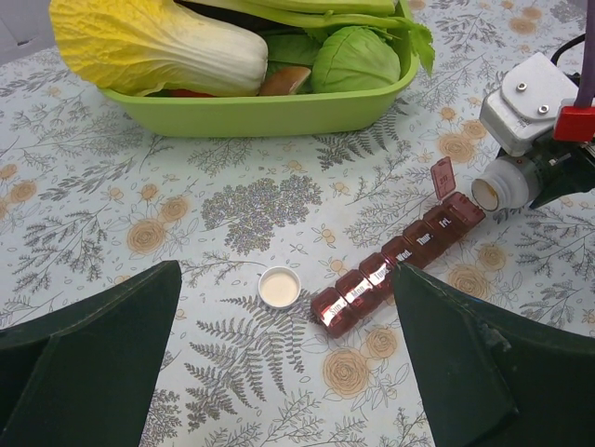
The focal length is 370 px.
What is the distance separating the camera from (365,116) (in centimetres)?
40.7

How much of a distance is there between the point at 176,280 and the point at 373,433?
0.233 metres

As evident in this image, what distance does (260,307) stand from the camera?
1.118ft

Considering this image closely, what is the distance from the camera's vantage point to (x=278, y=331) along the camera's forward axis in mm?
330

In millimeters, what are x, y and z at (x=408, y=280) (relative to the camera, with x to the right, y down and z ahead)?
(43, 20, 132)

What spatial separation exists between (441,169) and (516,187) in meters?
0.068

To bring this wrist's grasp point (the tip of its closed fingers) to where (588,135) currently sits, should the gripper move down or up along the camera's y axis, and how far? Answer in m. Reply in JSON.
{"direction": "up", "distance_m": 0.068}

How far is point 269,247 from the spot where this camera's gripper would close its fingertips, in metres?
0.222

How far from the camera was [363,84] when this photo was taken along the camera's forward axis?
379 millimetres

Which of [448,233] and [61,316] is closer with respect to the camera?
[61,316]

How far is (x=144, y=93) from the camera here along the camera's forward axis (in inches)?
15.08

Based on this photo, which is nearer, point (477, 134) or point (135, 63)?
point (135, 63)

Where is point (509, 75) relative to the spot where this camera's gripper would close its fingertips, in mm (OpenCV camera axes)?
(140, -113, 78)

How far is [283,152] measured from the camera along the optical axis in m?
0.429

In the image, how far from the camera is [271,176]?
0.412 m

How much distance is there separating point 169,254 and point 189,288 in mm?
43

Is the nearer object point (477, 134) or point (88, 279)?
point (88, 279)

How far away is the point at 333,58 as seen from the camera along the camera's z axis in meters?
0.378

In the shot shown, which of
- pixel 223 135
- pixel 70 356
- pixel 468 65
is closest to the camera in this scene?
pixel 70 356

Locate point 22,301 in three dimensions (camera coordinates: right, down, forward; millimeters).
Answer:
(-256, 71, 344)

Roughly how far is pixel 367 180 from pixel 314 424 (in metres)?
0.251

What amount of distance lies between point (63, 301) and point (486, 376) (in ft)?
1.222

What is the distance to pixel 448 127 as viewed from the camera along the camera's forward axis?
44.6 centimetres

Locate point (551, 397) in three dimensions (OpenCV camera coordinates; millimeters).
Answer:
(44, 28, 60)

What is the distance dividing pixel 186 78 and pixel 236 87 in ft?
0.173

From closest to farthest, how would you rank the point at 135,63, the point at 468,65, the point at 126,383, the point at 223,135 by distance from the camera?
the point at 126,383, the point at 135,63, the point at 223,135, the point at 468,65

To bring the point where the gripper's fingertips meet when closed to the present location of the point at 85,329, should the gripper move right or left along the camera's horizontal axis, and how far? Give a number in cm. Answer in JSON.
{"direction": "left", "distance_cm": 4.5}
